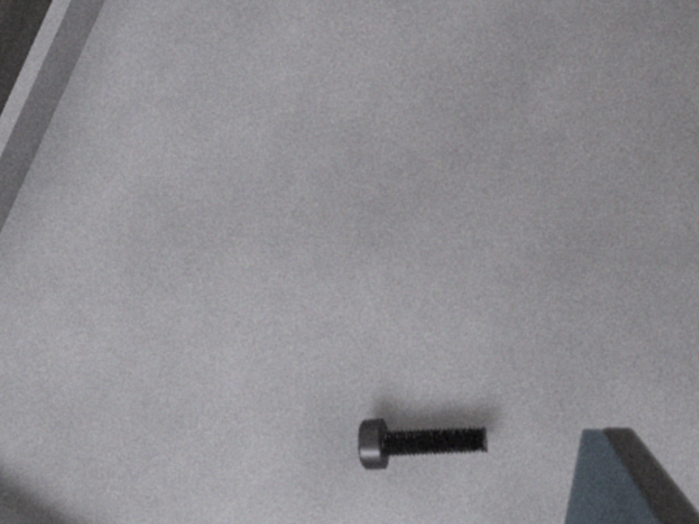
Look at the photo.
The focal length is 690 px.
Q: Would the hand remain short of the tray located at (415, 267) following a 4 inches forward move along its axis?
(A) No
(B) Yes
A: (A) No
Q: Is my hand nearer to the bolt located at (414, 442) or to the spot at pixel (31, 353)?
(A) the spot at pixel (31, 353)
(B) the bolt located at (414, 442)
A: (B) the bolt located at (414, 442)
Q: lateral delta fingertips to the tray located at (415, 267)
(A) left by 1.3 inches
(B) right by 1.3 inches
A: (B) right by 1.3 inches
Q: Is the spot at pixel (387, 282) within 0.56 inches of the gripper's line of approach?
(A) Yes
(B) No
A: (B) No
Q: Lateral offset direction of the spot at pixel (664, 283) relative to the TCP: left or right?
(A) left
(B) right
A: (B) right
Q: Along the approach axis, how far is the spot at pixel (387, 282) ahead of the jaws?
(A) 1.7 inches
(B) 3.3 inches
A: (B) 3.3 inches
